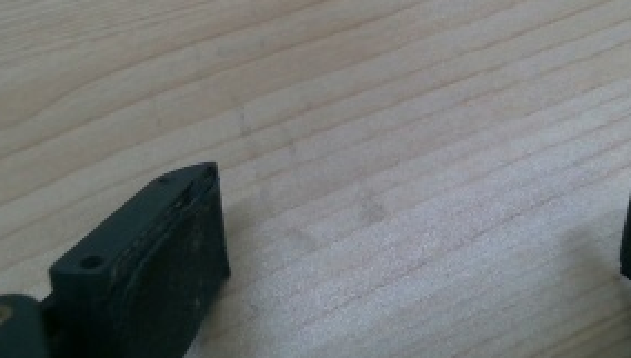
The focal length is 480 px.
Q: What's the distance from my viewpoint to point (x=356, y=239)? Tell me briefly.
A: 10.4cm or so.
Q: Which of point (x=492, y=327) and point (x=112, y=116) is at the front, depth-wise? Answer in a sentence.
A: Point (x=492, y=327) is nearer.
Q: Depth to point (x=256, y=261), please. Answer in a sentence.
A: It's 10.4cm away.
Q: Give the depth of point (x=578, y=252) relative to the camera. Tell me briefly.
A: Maybe 9.8cm.
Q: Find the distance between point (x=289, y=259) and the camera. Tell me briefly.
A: Roughly 10.4cm.
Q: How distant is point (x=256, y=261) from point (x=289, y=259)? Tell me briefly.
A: Around 0.7cm, point to point.
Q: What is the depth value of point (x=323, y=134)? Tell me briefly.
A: Around 11.4cm.
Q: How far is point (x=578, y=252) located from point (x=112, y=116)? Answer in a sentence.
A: The distance is about 11.2cm.
